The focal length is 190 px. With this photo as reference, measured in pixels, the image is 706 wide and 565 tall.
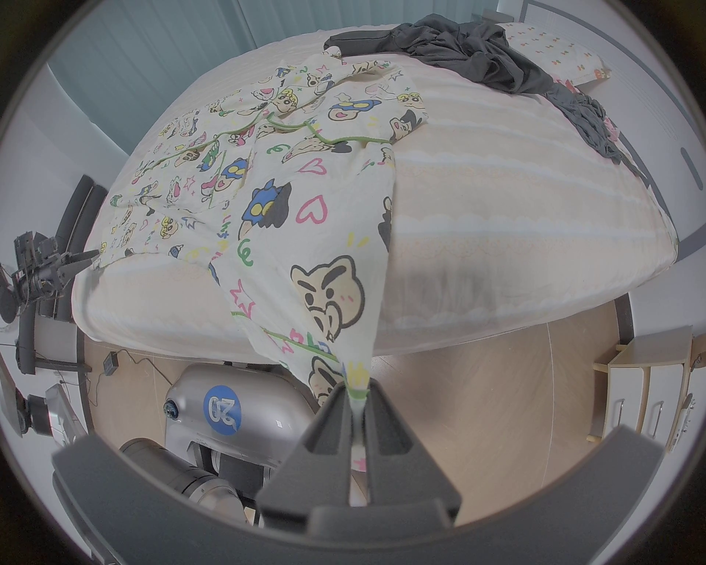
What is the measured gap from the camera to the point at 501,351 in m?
0.462

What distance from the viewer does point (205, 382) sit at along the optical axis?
0.983ft

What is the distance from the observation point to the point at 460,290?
132 mm

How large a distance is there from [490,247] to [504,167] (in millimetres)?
108

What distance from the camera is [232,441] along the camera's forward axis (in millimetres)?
249

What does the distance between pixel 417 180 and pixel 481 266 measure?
90 mm

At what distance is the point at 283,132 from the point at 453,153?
188 mm

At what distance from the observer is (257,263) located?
11.9cm

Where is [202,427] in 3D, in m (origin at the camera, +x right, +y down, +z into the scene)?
(-0.303, 0.291, 0.260)

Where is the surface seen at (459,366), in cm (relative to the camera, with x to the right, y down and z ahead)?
(30.2, 23.6, 46.9)

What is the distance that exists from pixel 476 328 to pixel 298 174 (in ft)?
0.629

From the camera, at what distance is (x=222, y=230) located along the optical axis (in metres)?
0.145

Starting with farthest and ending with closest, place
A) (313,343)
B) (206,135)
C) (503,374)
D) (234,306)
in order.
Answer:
(503,374)
(206,135)
(234,306)
(313,343)

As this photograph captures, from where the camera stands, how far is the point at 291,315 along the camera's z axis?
0.346 feet

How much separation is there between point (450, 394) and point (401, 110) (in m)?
0.621

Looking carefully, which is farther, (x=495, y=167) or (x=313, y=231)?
(x=495, y=167)

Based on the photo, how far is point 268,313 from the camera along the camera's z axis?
0.373 ft

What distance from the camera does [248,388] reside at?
29.6cm

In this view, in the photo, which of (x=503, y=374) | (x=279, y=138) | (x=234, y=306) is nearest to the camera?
(x=234, y=306)

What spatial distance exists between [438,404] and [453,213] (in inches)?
20.74

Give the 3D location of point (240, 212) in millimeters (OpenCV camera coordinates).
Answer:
(-98, -61, 145)

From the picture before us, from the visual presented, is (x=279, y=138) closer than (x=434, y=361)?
Yes

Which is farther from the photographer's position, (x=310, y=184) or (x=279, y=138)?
(x=279, y=138)
